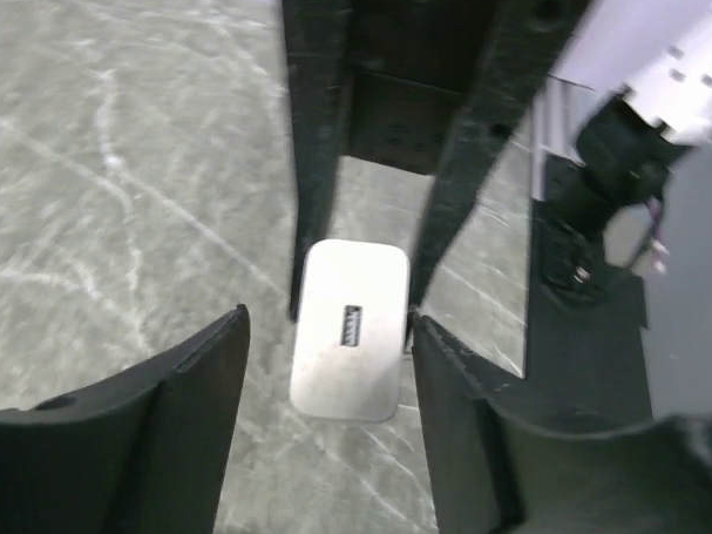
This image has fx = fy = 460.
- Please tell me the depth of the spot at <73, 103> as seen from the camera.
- 0.486 meters
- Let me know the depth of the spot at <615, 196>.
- 0.430 meters
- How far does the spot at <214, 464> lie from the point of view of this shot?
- 0.112 meters
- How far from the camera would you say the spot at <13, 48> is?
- 0.517 meters
